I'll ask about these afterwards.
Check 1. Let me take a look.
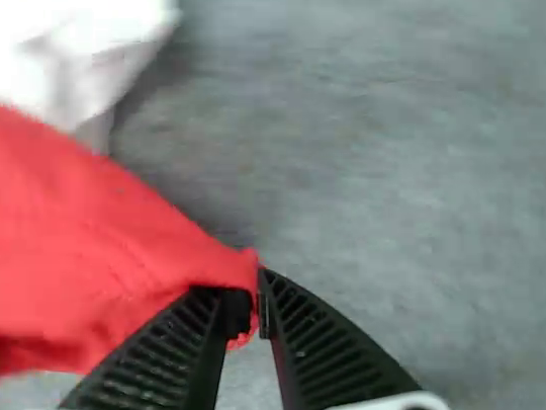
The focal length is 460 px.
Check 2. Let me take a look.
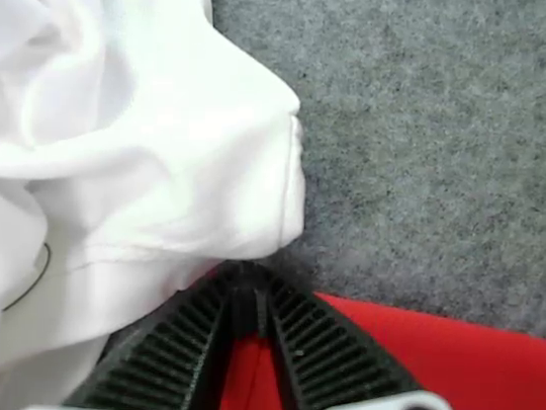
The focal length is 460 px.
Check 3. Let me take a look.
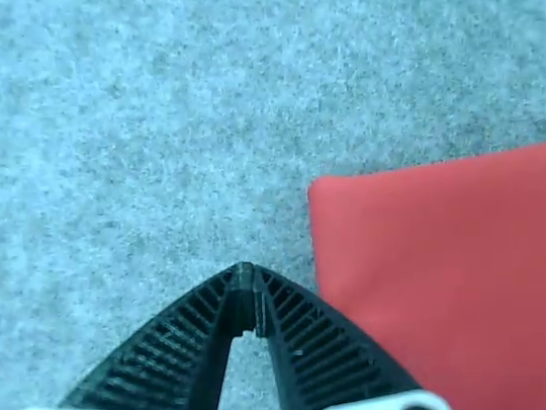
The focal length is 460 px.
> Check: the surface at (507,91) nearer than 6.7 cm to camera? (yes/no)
No
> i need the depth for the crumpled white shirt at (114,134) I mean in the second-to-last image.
Its depth is about 9.6 cm.
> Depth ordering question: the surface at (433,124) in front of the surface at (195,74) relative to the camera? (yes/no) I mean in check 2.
No
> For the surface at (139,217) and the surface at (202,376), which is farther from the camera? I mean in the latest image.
I'd go with the surface at (139,217).
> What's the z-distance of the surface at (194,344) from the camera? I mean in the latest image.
9.6 cm.
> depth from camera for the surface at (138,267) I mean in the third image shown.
Maybe 14.7 cm.
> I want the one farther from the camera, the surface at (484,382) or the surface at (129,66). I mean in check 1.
The surface at (484,382), it's more distant.
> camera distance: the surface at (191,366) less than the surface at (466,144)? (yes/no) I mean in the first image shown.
Yes
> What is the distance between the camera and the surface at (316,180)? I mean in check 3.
Its depth is about 14.8 cm.
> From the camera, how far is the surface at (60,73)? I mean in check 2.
11.5 cm from the camera.
